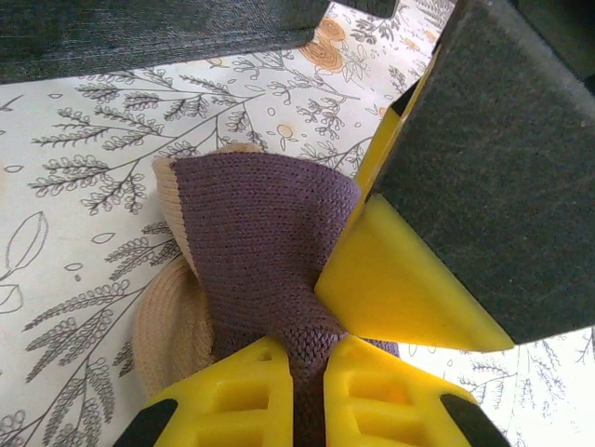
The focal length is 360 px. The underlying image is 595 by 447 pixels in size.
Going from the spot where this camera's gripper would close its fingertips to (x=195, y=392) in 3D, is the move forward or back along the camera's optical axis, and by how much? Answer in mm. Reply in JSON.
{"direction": "back", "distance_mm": 27}

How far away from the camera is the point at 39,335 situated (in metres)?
0.101

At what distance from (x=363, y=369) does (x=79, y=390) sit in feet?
0.261

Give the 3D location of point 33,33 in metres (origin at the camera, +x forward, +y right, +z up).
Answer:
(0.129, -0.096, 0.068)

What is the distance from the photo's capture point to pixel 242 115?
0.184 meters

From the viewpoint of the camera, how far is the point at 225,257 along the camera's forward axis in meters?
0.100

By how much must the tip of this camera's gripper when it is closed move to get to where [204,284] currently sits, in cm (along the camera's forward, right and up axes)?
(1.1, -2.9, 1.7)

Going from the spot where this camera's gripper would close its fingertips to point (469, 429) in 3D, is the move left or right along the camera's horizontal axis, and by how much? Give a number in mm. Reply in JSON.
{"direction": "right", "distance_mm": 24}

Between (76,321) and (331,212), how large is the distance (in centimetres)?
8.2

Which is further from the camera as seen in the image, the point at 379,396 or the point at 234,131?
the point at 234,131

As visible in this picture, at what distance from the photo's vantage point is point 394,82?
0.286 metres

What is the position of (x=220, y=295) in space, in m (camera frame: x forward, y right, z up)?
(0.100, -0.022, -0.020)

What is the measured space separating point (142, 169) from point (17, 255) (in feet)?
0.169

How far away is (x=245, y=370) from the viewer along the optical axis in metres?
0.075

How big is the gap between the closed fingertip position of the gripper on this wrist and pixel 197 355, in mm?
36

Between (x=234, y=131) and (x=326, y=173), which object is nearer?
(x=326, y=173)

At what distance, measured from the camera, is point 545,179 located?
53 millimetres

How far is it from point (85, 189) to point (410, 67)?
0.282 m

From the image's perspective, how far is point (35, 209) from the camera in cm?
11.7

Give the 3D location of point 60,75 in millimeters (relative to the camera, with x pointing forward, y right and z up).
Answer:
(145, -97, 60)

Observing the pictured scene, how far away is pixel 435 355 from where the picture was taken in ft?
0.542

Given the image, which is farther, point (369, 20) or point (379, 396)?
point (369, 20)

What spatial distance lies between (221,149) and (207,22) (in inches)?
2.69

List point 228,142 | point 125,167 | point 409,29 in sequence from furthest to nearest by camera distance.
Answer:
point 409,29 → point 228,142 → point 125,167

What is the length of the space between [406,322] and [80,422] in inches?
3.53

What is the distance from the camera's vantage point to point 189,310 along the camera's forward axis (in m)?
0.115

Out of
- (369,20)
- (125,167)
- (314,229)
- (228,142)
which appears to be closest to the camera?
(314,229)
